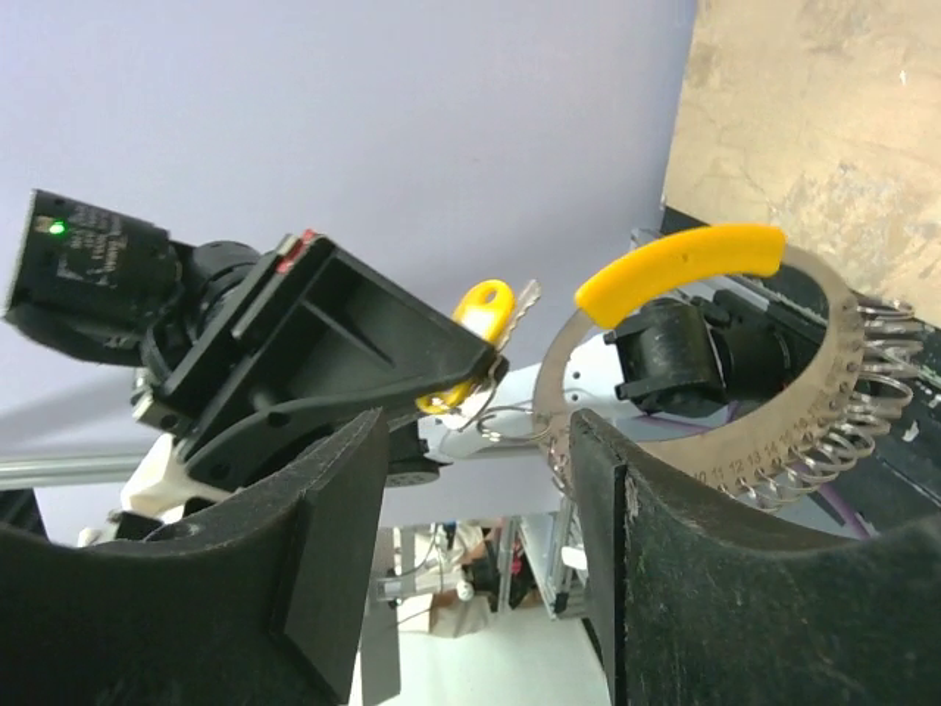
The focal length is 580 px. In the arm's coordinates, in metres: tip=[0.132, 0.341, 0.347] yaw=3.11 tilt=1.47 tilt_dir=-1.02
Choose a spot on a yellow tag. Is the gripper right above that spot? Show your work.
Yellow tag: at (485, 309)
Going straight down, the gripper lands: right of the image
Gap right in the image ≈ -0.032 m
Gap up in the image ≈ 0.035 m
Image right, in the arm's axes = (cos(yaw), sin(yaw)) = (cos(3.11), sin(3.11)) = (-1.000, 0.032)
Image up, in the arm's axes = (-sin(yaw), cos(yaw)) = (-0.032, -1.000)
Move = gap right × image right + gap up × image up = -0.032 × (-1.000, 0.032) + 0.035 × (-0.032, -1.000) = (0.031, -0.036) m
New position = tip + move = (0.132, 0.341) + (0.031, -0.036) = (0.163, 0.305) m
Distance to move = √(0.031² + (-0.036)²) = 0.048 m
Lined up (within 0.02 m)? 0.048 ≥ 0.02, so no
